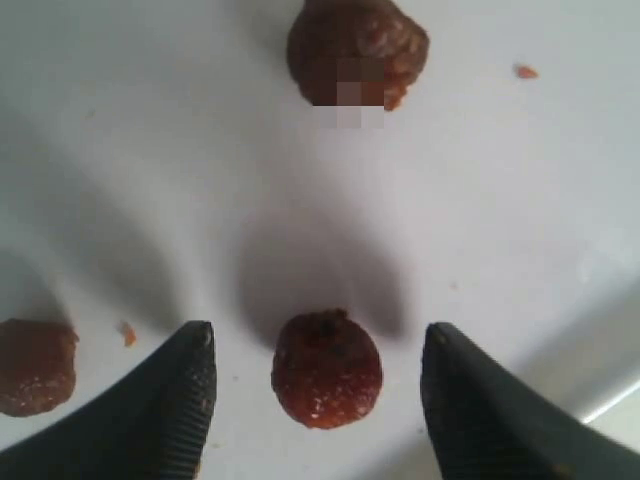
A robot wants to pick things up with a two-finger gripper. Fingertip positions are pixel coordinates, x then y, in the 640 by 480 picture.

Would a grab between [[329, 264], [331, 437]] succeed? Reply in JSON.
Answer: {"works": true}

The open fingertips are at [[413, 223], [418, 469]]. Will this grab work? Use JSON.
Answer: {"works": false, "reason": "slips"}

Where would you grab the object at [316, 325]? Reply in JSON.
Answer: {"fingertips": [[315, 272], [334, 431]]}

